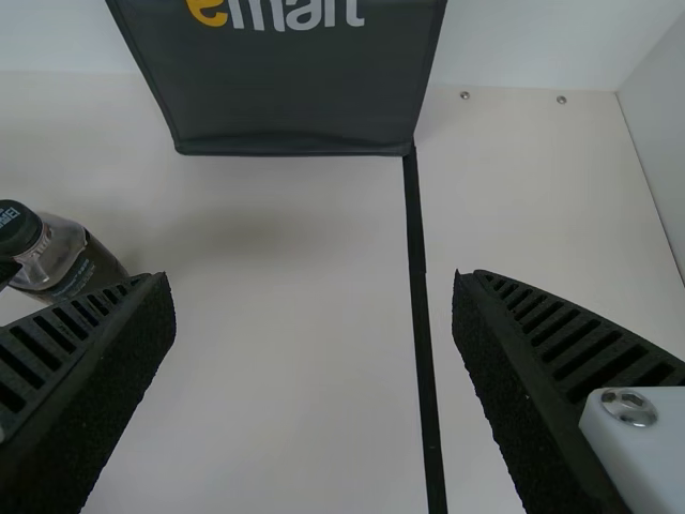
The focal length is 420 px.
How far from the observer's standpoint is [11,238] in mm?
297

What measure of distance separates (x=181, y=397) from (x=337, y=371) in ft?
0.503

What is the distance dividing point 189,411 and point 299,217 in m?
0.235

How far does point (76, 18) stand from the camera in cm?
50.7

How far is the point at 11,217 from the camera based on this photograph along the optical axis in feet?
0.978

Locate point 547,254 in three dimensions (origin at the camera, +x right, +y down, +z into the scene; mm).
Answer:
(239, -3, 490)

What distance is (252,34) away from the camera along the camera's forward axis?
36.9 centimetres

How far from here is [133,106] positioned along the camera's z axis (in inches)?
21.85

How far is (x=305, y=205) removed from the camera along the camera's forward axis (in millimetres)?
502

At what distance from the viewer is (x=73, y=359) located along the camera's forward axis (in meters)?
0.078

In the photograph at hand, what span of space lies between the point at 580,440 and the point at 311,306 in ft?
1.289

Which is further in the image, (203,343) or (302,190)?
(302,190)

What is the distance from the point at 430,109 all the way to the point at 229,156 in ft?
0.912

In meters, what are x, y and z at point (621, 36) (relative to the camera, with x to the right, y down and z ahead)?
(0.355, -0.280, 0.531)

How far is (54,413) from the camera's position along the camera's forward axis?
6.7 cm

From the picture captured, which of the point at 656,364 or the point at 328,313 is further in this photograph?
the point at 328,313

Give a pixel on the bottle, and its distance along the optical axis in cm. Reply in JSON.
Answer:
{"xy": [70, 262], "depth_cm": 33.9}

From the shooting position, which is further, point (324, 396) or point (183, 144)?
point (183, 144)
